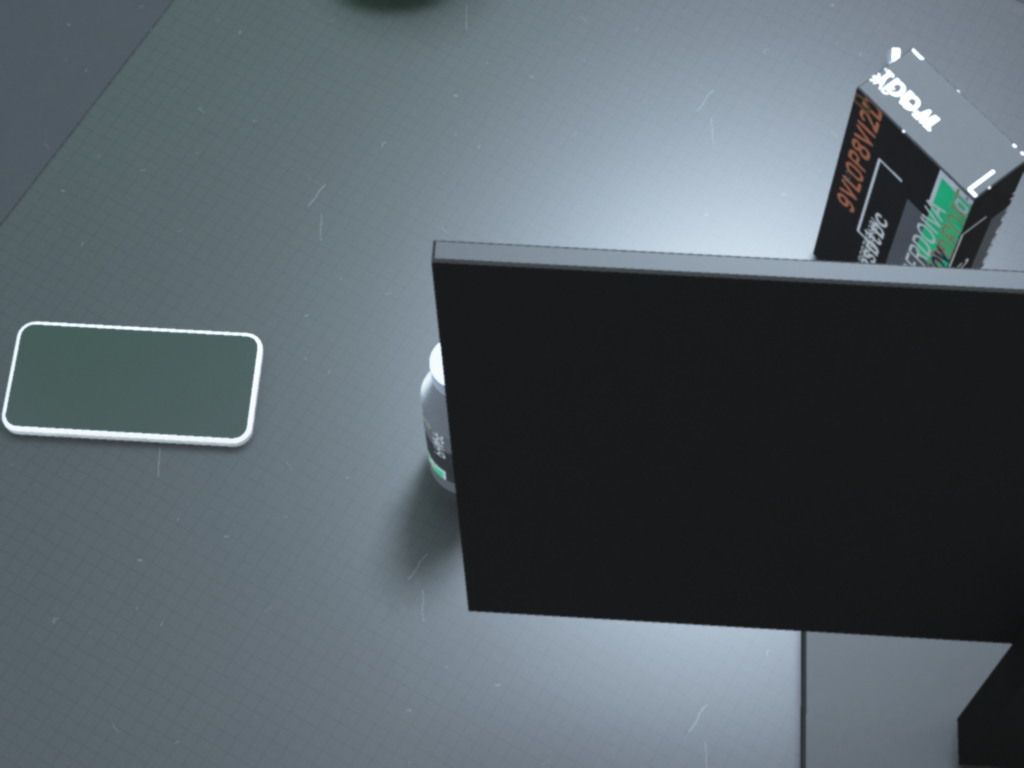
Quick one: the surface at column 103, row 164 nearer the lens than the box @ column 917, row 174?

Nope.

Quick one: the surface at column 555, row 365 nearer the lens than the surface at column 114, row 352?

Yep.

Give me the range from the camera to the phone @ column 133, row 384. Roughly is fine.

Close to 45 inches.

